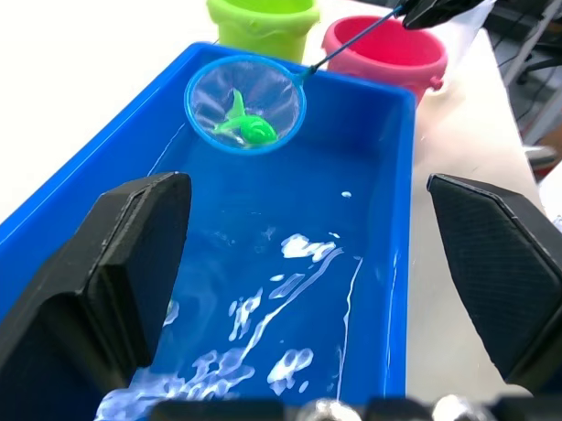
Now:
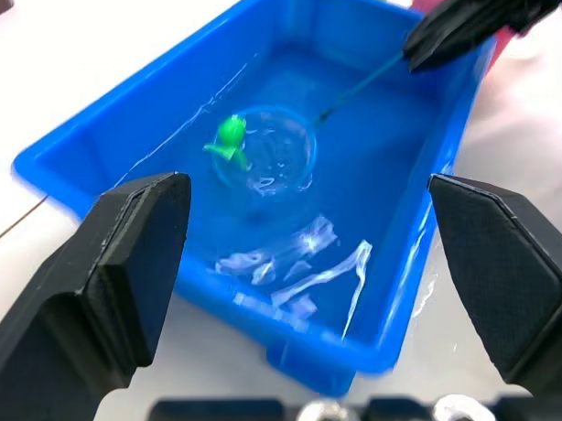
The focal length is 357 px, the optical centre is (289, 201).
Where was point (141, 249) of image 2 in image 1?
on the gripper
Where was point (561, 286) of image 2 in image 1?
on the gripper
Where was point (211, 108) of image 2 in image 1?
hidden
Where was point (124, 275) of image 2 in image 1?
on the gripper
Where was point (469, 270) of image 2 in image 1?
on the gripper
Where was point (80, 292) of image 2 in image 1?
on the gripper
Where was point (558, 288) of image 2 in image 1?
on the gripper
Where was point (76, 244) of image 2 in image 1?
on the gripper
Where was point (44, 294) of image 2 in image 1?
on the gripper
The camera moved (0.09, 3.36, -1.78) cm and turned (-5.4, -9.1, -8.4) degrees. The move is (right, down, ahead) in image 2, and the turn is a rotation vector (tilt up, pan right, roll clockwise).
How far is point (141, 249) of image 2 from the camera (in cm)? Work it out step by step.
In image 1: it moves with the camera, so can't triangulate
Depth by eye ~ 6.2 cm
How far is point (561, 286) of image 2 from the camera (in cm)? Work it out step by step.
In image 1: it moves with the camera, so can't triangulate
Depth by eye ~ 5.6 cm
